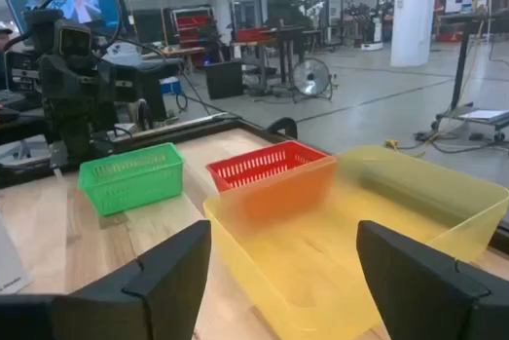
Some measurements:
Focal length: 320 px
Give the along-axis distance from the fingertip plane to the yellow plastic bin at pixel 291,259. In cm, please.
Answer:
~19.4 centimetres
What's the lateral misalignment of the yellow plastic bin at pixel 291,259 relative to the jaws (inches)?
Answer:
1.1 inches to the right
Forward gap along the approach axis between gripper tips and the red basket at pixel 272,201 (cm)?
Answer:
~25.6 centimetres
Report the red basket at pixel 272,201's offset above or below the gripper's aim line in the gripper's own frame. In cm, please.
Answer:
10.7 centimetres down
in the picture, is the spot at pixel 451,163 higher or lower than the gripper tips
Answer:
higher
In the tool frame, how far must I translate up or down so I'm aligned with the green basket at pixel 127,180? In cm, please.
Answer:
11.0 centimetres down
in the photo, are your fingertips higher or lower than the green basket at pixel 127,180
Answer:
lower
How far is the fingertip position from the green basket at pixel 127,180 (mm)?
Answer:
~401 millimetres
